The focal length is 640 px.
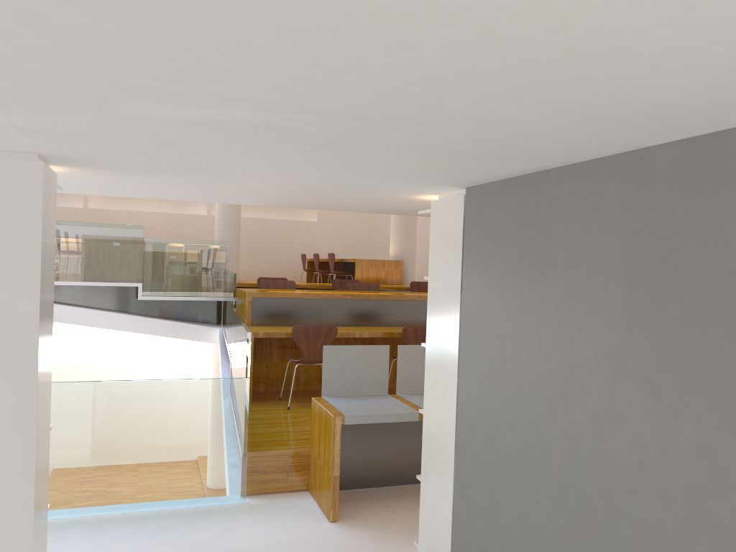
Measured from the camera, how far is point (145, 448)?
369 cm

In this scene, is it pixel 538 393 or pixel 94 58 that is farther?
pixel 538 393

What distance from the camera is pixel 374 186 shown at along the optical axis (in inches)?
111

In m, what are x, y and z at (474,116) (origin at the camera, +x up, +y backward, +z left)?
(0.37, -1.47, -0.25)

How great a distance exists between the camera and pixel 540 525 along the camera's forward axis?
216 cm

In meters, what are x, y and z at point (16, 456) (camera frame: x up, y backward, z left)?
(-0.63, -2.23, 1.23)

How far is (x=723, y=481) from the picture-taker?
149 centimetres

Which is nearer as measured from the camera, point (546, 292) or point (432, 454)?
point (546, 292)

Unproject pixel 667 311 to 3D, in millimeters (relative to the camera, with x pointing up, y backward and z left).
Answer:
(-93, -1662, -780)

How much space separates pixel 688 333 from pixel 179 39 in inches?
53.1

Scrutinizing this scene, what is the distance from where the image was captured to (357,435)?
13.7 feet

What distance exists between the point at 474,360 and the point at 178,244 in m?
6.75

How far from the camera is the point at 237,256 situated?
10.7 metres

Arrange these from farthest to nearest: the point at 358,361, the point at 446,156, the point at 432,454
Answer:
the point at 358,361, the point at 432,454, the point at 446,156

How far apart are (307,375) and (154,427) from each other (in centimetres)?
242

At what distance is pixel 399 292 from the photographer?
22.6 feet

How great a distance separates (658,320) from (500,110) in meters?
0.74

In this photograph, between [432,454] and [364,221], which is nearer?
[432,454]

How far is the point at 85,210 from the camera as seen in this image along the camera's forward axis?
11650 millimetres

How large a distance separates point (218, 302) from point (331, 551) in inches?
245

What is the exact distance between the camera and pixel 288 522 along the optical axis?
362 centimetres

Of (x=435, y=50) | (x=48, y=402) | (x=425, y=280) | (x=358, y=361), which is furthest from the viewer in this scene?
(x=425, y=280)

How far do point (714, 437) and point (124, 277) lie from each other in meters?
7.96
